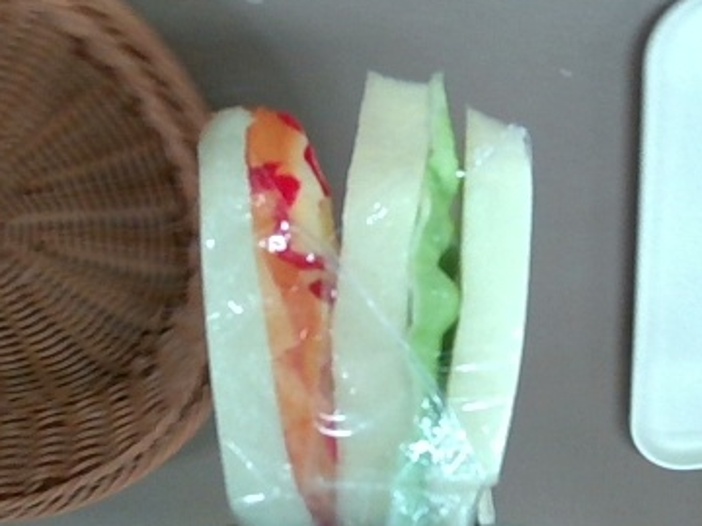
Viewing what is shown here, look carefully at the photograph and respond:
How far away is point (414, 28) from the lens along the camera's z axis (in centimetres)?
34.9

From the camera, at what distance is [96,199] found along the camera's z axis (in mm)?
374

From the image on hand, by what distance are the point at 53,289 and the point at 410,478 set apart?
0.327 m

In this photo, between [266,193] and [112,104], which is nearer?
[266,193]

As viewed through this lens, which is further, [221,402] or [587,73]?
[587,73]

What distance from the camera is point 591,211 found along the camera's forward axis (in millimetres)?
375

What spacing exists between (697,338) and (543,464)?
117 mm

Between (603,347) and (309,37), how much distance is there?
0.225 meters

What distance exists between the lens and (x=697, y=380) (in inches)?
15.81

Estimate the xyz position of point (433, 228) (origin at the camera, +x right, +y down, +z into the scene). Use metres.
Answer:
(0.013, -0.005, 0.116)

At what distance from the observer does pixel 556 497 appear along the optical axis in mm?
444

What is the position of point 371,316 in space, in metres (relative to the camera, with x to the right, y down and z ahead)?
(0.003, 0.008, 0.110)

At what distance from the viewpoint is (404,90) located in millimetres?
138

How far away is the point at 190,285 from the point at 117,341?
0.173ft

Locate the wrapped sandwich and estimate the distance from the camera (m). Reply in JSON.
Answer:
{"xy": [365, 351], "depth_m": 0.109}

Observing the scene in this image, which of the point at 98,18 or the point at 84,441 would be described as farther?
the point at 84,441

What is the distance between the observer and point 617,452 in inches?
16.91

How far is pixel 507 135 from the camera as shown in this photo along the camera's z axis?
125 millimetres
